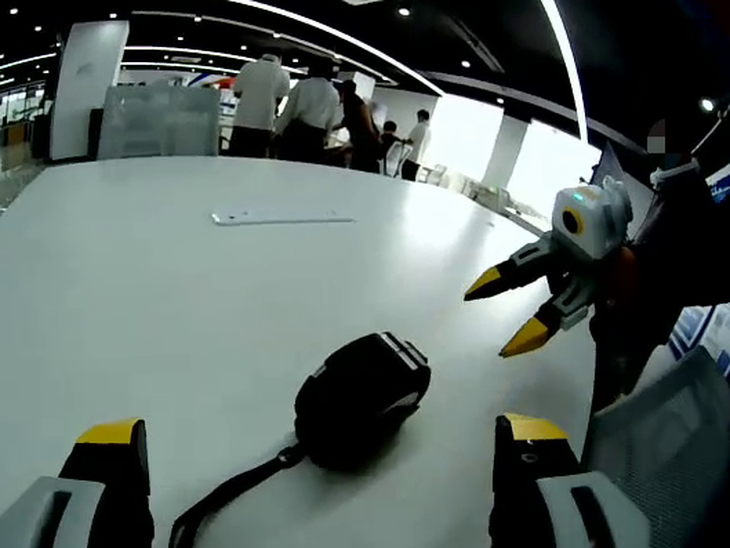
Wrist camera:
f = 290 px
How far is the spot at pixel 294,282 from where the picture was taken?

Close to 0.349 m.

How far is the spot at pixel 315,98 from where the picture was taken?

Close to 2.350 m.

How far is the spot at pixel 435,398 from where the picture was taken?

Close to 0.253 m.

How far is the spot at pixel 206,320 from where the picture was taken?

Close to 0.242 m.

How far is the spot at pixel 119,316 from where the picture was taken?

Close to 0.199 m.

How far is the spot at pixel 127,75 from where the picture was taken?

Close to 3.417 m.

